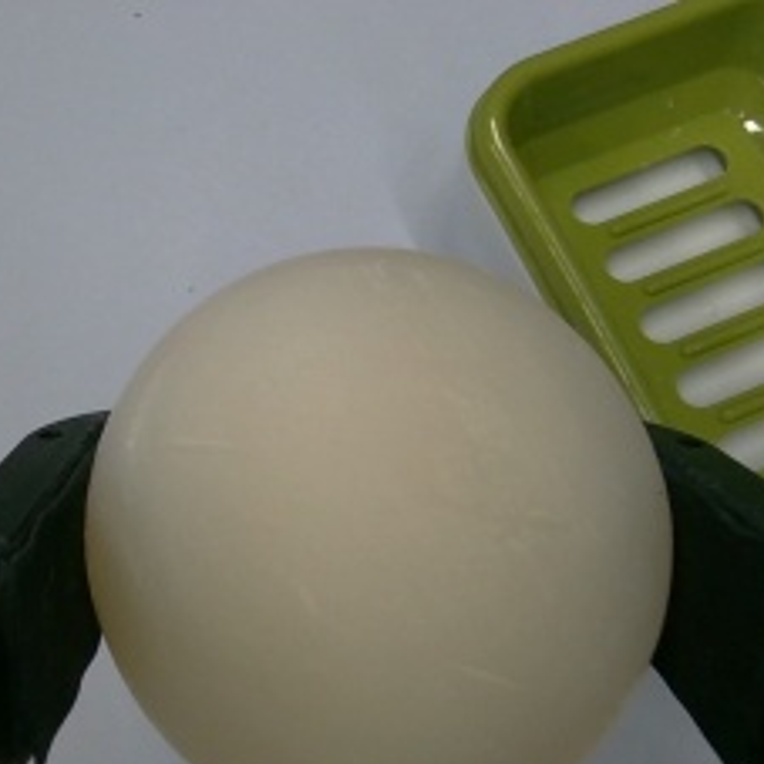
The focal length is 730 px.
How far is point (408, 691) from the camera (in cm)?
7.0
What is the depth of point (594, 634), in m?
0.07
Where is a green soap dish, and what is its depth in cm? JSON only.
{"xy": [745, 196], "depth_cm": 18.3}
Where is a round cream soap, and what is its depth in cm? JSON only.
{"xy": [382, 530], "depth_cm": 7.1}
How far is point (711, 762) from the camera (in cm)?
15.2
